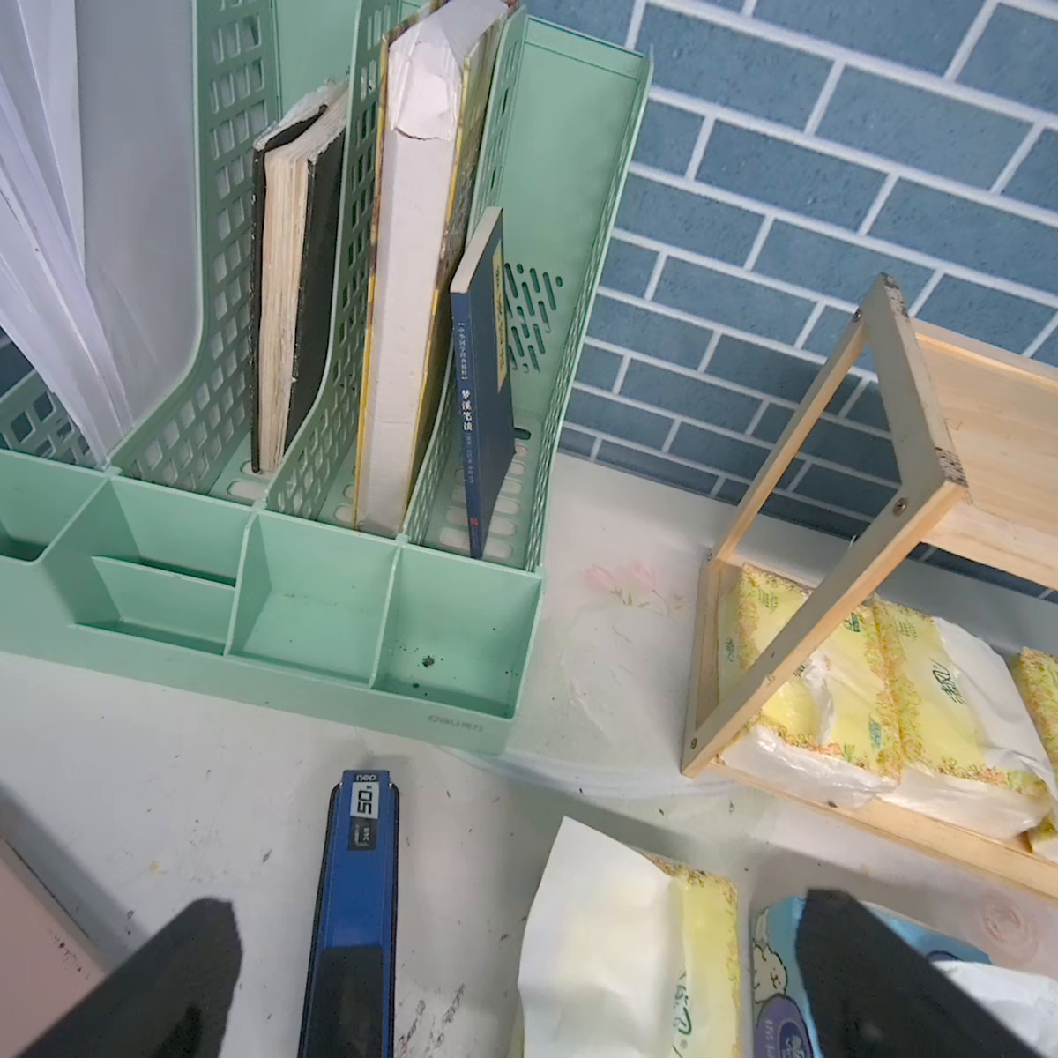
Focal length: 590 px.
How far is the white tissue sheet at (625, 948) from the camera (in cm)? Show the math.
Real size ~ 7.3 cm
Opposite edges: (525, 935), (681, 956)
Size in pixels = sqrt((681 - 525)**2 + (956 - 935)**2) = 157 px
Depth = focal length * real size / size in pixels = 590 * 7.3 / 157 = 27.4 cm
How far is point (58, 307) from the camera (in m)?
0.296
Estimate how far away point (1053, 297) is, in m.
0.413
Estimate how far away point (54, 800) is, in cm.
30.1
